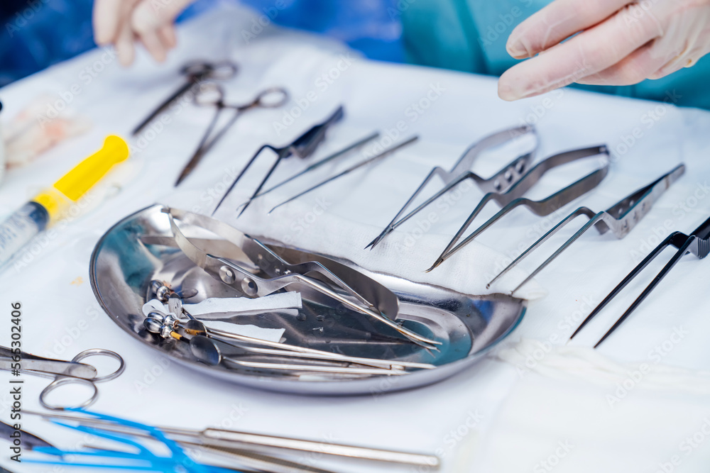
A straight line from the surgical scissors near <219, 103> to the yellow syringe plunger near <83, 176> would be 13.5 cm long.
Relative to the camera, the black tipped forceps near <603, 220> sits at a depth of 44.7 cm.
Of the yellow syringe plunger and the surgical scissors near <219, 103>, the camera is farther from the surgical scissors.
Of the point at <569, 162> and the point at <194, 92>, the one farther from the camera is the point at <194, 92>.
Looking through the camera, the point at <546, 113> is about 58.2 cm away.
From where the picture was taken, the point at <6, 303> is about 44.8 cm away.
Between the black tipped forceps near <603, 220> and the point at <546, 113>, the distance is 15.6 cm.
